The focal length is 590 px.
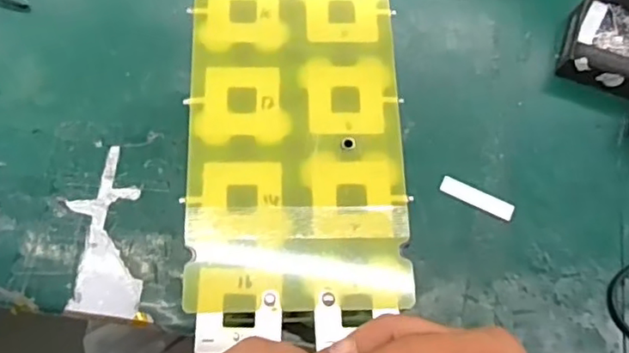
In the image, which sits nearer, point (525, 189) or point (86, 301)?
point (86, 301)

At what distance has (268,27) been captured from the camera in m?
0.41

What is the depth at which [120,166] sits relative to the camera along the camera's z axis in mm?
518

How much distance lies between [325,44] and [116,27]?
0.822ft

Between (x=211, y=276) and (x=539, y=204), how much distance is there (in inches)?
12.22

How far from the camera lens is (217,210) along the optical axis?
0.37 m

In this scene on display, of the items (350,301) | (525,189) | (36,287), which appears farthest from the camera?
(525,189)

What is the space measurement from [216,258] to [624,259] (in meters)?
0.36

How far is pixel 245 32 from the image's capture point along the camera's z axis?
408mm

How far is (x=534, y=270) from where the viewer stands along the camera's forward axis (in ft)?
1.67

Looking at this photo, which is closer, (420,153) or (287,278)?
(287,278)

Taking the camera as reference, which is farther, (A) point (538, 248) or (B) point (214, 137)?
(A) point (538, 248)

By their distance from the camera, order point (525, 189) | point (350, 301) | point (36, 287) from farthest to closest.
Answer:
point (525, 189)
point (36, 287)
point (350, 301)

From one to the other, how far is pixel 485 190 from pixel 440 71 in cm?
12.0

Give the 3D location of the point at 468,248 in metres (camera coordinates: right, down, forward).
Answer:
(0.131, 0.061, 0.510)

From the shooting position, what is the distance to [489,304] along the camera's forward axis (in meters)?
0.50

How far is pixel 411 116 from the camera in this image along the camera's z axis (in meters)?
0.55

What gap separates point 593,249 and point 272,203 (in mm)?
305

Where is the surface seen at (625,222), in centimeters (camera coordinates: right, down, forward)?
(26.8, 3.9, 52.4)

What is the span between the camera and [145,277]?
0.49 meters

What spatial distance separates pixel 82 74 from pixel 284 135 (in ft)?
0.85

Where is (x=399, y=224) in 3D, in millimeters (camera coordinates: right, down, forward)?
(53, 30, 370)

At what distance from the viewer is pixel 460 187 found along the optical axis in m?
0.53
